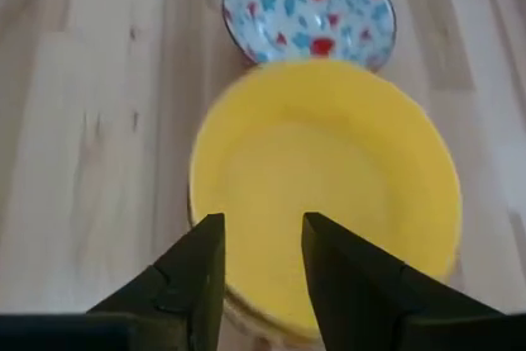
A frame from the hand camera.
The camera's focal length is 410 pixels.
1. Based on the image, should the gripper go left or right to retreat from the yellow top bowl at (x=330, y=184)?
left
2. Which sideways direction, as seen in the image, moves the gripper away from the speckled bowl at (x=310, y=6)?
left
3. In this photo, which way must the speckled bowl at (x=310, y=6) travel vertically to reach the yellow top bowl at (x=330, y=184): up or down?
down
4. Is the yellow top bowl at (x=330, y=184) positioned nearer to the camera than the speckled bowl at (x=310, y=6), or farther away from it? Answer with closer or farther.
closer
